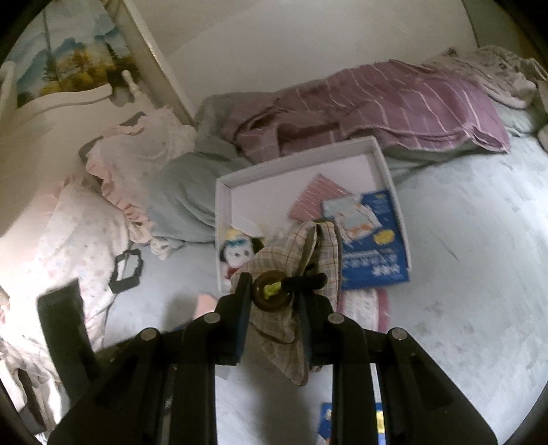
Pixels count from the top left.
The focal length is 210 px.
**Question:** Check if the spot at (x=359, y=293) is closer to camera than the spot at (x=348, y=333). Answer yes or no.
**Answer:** no

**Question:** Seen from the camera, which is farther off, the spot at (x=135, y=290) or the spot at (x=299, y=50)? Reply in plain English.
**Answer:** Out of the spot at (x=135, y=290) and the spot at (x=299, y=50), the one further from the camera is the spot at (x=299, y=50).

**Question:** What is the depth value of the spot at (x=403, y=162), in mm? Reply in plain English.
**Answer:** The camera sees the spot at (x=403, y=162) at a depth of 306 millimetres.

